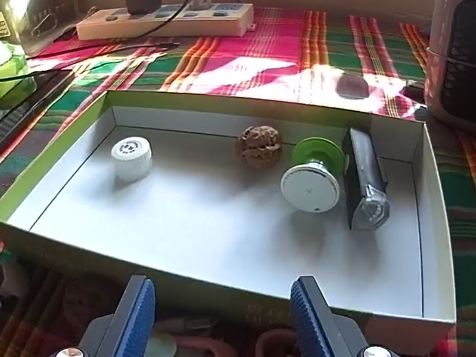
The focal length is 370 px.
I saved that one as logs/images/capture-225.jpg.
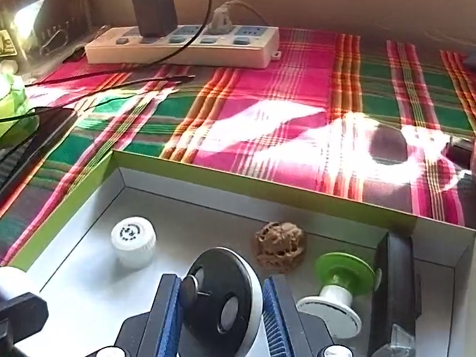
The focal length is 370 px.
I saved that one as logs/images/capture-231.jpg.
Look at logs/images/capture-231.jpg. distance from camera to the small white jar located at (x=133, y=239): 209 millimetres.
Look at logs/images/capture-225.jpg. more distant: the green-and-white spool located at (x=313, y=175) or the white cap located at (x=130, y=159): The white cap.
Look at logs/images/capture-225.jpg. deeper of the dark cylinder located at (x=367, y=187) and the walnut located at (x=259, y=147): The walnut.
